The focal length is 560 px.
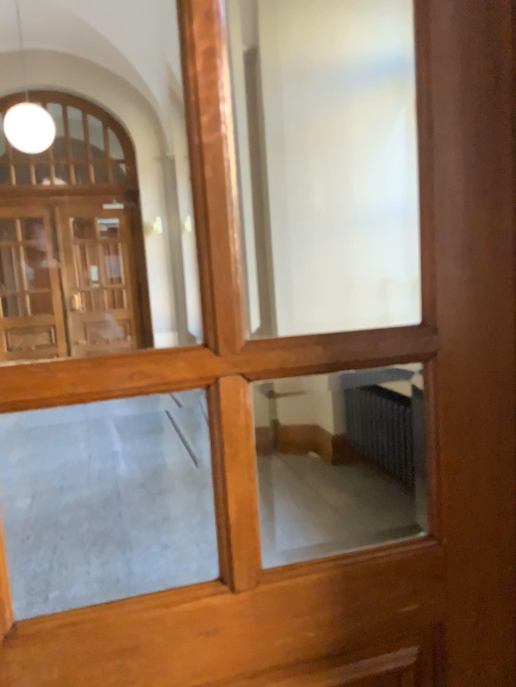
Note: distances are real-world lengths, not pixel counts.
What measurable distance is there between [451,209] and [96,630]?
2.82 feet

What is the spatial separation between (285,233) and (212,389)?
3.80 meters

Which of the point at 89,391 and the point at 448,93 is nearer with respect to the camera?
the point at 89,391

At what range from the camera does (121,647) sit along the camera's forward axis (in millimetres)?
838

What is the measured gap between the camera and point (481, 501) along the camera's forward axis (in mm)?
1001

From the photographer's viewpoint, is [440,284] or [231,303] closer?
[231,303]

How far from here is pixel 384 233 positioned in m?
4.43

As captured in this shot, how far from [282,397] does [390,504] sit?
58.2 inches

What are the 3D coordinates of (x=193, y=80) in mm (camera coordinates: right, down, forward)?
(-90, -364, 798)

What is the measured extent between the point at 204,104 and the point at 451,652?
1.03 meters

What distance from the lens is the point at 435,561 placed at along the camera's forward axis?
978mm

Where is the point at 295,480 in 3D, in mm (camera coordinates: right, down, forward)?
(278, 1037, 4020)

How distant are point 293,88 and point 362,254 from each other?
1.40 meters

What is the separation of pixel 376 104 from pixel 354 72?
11.6 inches

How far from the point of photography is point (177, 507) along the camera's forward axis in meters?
3.67

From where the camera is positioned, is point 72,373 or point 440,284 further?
point 440,284

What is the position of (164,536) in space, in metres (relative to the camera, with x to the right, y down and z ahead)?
(-0.55, 1.19, 3.31)

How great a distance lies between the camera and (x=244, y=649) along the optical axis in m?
0.89

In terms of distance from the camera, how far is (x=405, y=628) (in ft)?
3.25

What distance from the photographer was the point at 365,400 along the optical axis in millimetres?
3896

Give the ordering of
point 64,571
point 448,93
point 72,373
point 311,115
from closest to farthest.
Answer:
point 72,373 < point 448,93 < point 64,571 < point 311,115

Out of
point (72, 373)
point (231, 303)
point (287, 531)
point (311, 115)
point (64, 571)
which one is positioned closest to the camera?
point (72, 373)

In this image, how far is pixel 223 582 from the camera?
0.90m
